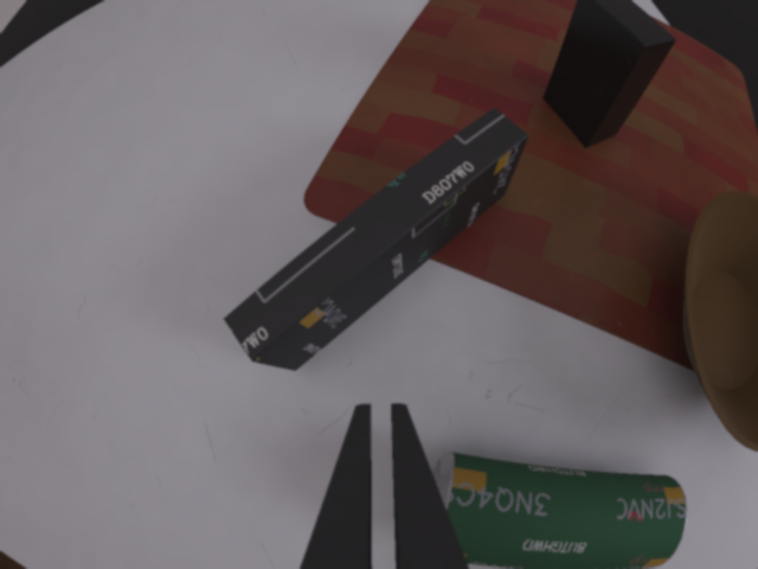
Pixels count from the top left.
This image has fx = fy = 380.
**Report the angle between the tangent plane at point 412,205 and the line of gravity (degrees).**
90

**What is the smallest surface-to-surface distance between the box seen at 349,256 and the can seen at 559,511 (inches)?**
3.2

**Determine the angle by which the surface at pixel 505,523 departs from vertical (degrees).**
83

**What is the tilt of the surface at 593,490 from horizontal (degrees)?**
50

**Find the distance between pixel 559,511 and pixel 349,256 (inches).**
5.6

